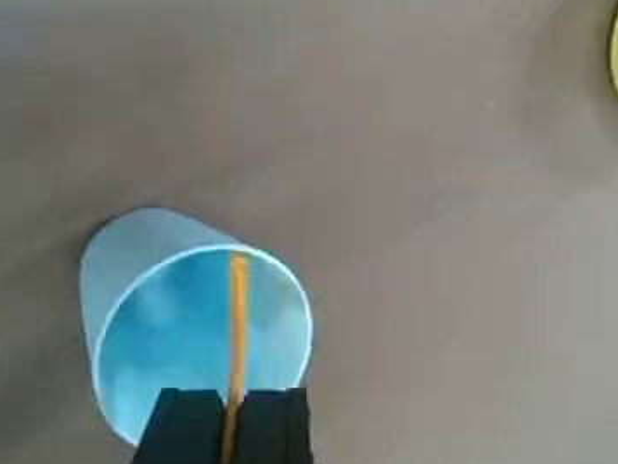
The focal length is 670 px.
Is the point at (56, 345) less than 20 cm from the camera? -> no
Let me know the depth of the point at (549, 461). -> 45.9 cm
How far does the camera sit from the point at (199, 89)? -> 27.2 cm
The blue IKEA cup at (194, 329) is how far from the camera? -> 28.1 cm
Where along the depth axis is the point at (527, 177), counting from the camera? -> 35.9 cm
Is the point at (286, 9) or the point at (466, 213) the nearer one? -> the point at (286, 9)
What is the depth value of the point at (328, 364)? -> 35.2 cm
